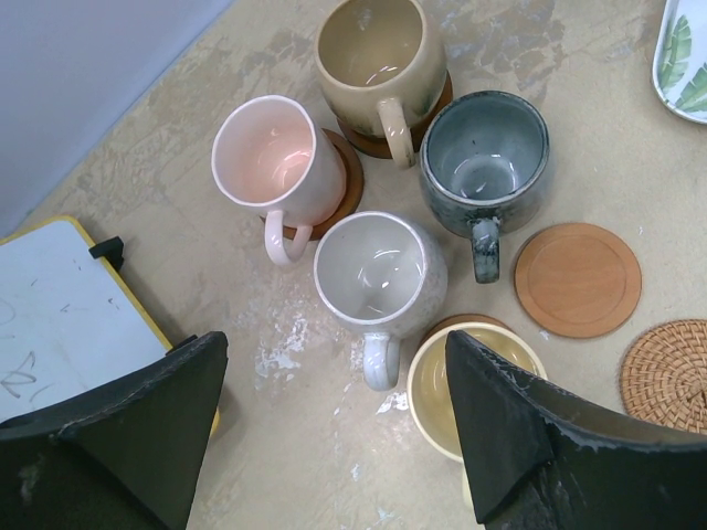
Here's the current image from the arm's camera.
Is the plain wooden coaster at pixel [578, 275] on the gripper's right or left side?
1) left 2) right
2
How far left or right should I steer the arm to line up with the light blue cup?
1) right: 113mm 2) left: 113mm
1
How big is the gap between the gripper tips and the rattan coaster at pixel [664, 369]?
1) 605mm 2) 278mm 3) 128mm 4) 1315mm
2
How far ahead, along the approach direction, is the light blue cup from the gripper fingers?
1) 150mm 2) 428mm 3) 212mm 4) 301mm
3
